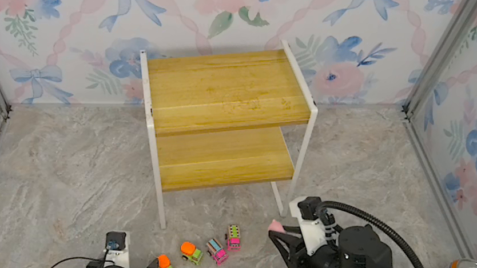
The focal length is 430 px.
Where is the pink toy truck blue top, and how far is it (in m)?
(214, 247), 0.920 m
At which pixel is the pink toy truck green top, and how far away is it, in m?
(234, 240), 0.935 m
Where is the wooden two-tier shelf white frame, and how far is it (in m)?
(210, 112), 0.761 m
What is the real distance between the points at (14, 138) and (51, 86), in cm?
17.9
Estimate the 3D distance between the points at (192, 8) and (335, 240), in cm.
62.4
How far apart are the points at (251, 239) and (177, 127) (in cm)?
37.0
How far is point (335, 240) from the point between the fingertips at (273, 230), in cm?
11.3
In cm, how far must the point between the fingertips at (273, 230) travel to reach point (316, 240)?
11.4
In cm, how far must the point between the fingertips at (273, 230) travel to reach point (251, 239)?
17.4
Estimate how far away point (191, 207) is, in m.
1.021
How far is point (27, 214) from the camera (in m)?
1.009
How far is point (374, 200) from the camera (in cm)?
103.7
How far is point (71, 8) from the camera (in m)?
1.024
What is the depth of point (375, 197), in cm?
103.9
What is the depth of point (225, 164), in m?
0.905
